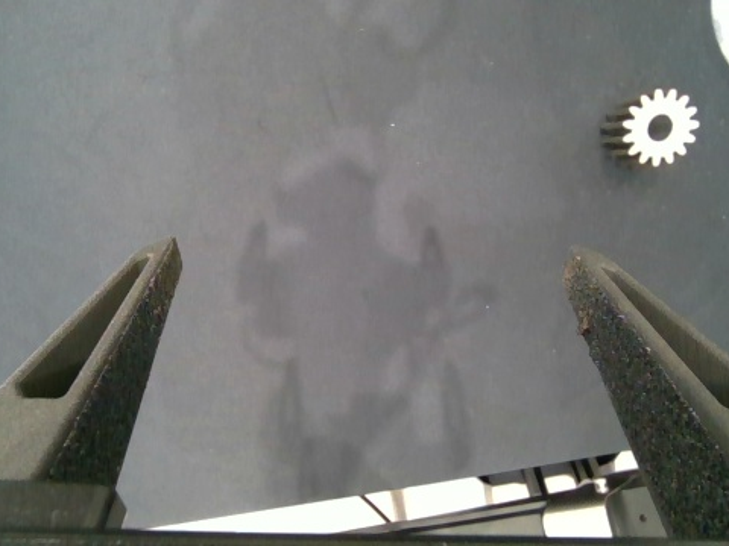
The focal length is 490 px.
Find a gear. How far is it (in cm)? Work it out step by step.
Pixel: (659, 112)
Opposite edges: (634, 101), (671, 162)
Size in the image = sqrt((671 - 634)^2 + (162 - 101)^2) = 71 px
Real size: about 4.1 cm
Depth = focal length * real size / size in the image = 490 * 4.1 / 71 = 28.3 cm
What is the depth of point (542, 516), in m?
0.405
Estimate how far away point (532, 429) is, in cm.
34.7
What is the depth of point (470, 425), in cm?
34.6
